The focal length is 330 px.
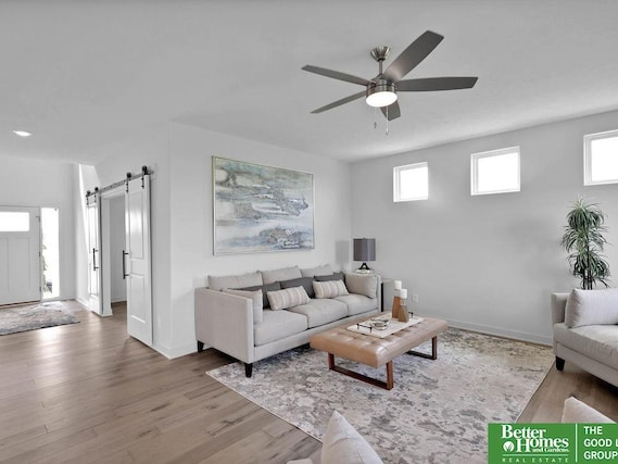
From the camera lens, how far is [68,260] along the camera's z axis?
704 centimetres

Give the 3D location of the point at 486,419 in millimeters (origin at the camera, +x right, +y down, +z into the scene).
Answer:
(1318, 1405, 2510)

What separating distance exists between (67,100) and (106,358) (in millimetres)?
2811

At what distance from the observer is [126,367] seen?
3461 mm

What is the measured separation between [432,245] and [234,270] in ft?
10.0

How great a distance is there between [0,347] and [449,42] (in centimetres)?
593

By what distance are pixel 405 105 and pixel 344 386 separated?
2858 mm

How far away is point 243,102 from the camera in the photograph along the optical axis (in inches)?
128

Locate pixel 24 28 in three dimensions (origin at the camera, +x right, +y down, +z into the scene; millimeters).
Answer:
(-1779, -1268, 1979)

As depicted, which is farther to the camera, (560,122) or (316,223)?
(316,223)

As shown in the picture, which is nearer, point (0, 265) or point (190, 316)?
point (190, 316)

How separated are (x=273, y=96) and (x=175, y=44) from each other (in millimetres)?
1077

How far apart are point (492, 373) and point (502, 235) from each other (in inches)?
77.7

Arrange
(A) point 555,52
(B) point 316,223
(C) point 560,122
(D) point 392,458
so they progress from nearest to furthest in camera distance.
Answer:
(D) point 392,458
(A) point 555,52
(C) point 560,122
(B) point 316,223

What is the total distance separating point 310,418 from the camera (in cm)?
250

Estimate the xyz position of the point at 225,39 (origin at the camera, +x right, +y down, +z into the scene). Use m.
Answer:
(-0.56, -1.28, 2.16)

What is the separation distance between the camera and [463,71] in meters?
2.73

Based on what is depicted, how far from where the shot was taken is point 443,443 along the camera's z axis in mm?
2221

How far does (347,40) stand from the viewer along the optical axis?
2.23 meters

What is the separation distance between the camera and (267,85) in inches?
113

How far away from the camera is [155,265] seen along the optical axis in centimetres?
393

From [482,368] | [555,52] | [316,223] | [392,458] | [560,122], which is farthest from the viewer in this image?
[316,223]

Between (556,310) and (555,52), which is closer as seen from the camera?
(555,52)
